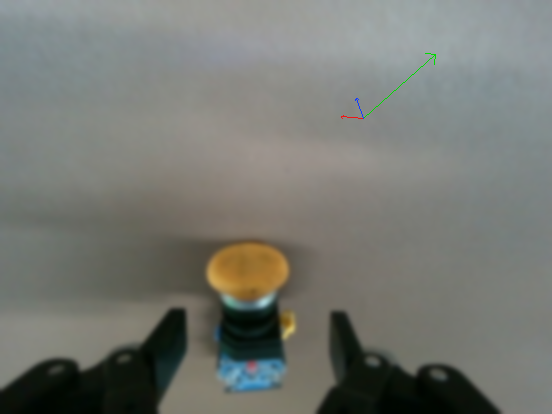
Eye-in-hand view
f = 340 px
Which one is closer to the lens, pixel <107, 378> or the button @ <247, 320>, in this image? pixel <107, 378>
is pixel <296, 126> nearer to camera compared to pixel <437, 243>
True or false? True
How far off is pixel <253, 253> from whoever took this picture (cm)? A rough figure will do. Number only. 16
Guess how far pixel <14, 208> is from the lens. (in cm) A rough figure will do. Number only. 16
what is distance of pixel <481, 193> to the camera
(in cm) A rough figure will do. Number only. 18
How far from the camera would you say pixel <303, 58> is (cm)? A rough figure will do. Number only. 14
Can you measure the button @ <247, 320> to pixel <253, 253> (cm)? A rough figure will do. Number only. 3
